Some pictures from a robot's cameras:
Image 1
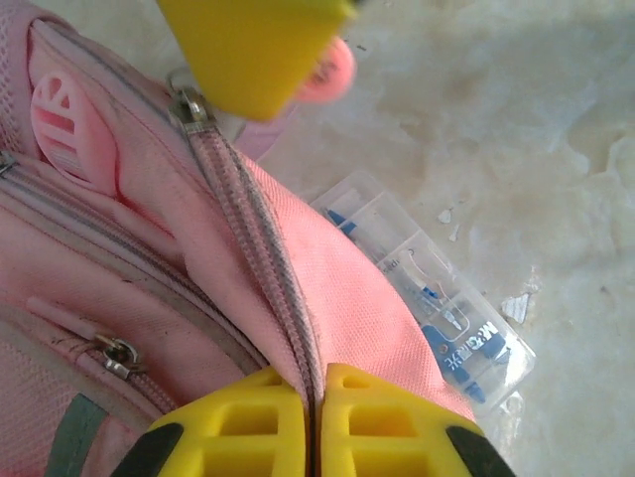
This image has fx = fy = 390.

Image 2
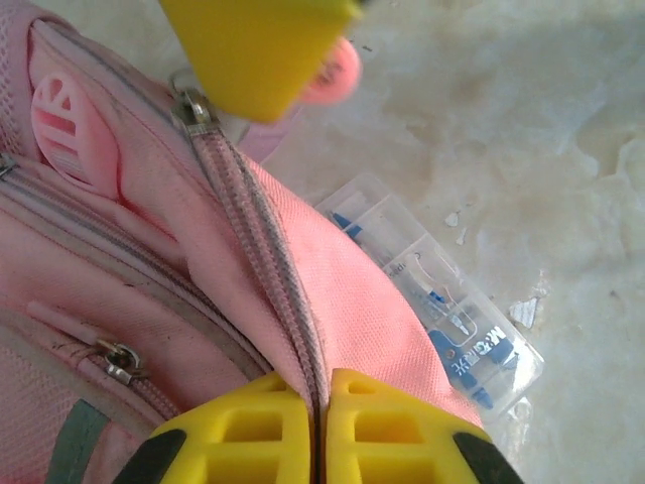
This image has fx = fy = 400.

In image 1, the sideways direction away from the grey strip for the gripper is right.
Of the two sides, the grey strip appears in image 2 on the left.
